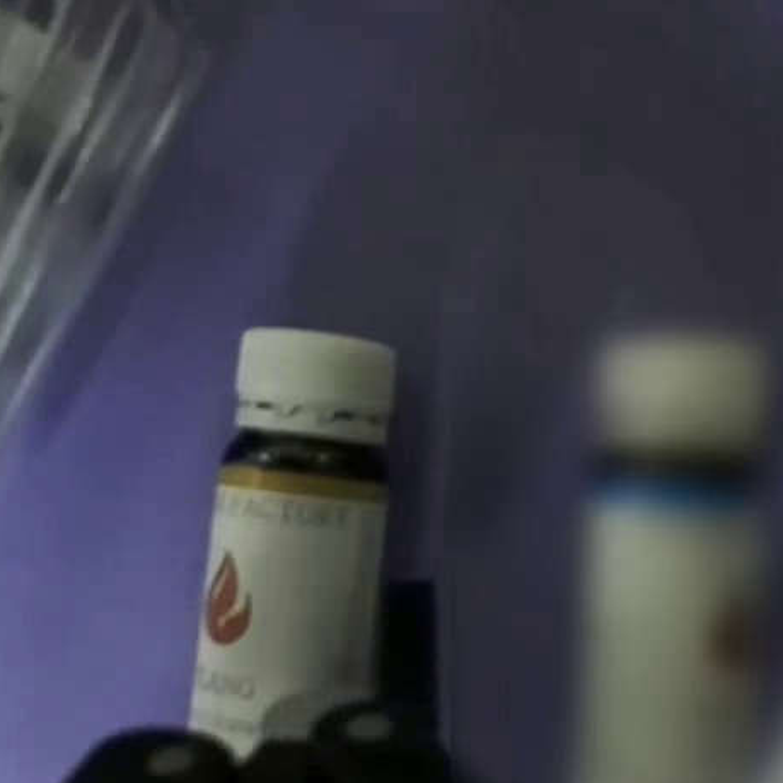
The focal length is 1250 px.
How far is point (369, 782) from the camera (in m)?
0.11
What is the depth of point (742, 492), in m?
0.16
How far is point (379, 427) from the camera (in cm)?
17.1
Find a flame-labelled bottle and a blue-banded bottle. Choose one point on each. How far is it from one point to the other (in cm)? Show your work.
Flame-labelled bottle: pixel (295, 551), depth ≈ 16.2 cm
Blue-banded bottle: pixel (672, 637), depth ≈ 15.8 cm
Difference in the image plane ≈ 4.9 cm
Depth difference = 16.2 - 15.8 = 0.4 cm
Straight-line distance = √(difference in the image plane² + depth difference²) = √(4.9² + 0.4²) = 4.9 cm
